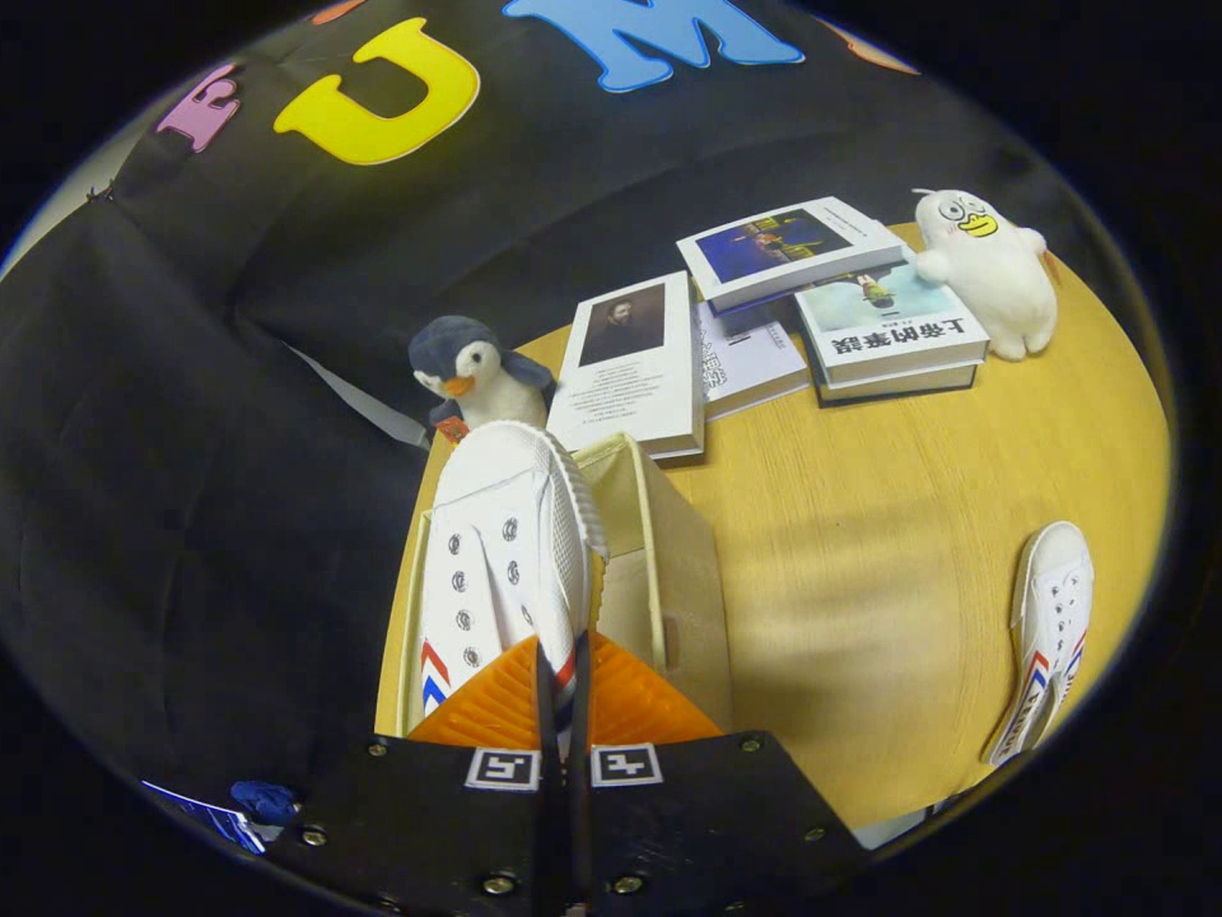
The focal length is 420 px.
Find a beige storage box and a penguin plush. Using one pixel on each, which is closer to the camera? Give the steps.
Beige storage box: at (661, 615), depth: about 17.9 cm
Penguin plush: at (491, 383), depth: about 46.9 cm
Comparison: 17.9 < 46.9
Answer: beige storage box
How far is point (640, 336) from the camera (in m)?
0.453
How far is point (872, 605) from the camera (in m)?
0.244
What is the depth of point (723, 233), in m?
0.422
